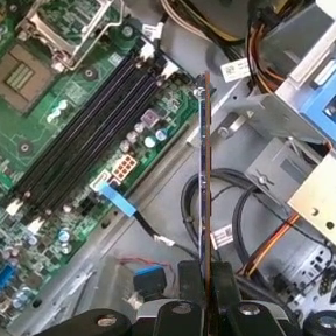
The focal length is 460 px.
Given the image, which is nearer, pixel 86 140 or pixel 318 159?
pixel 318 159

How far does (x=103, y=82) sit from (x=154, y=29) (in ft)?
0.19

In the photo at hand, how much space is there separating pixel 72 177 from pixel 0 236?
0.07 metres

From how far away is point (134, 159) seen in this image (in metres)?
0.36

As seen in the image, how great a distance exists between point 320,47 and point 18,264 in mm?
276

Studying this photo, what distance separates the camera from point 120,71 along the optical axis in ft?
1.13

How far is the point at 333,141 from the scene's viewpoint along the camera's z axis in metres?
0.21

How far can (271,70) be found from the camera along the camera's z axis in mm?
338

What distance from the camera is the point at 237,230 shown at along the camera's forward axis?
1.129 feet

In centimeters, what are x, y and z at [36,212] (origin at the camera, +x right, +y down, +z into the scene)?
(-9.7, 3.3, 34.5)

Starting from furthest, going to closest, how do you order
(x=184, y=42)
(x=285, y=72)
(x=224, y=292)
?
(x=184, y=42)
(x=285, y=72)
(x=224, y=292)

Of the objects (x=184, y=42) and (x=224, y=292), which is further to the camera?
(x=184, y=42)

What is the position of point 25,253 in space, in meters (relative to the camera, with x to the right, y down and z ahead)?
(-0.111, 0.066, 0.364)

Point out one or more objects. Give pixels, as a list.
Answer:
- ram [204, 187]

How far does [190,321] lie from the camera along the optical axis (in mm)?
108

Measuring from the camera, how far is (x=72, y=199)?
358 mm

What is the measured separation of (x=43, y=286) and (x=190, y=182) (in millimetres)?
141

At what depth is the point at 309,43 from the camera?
0.26 metres
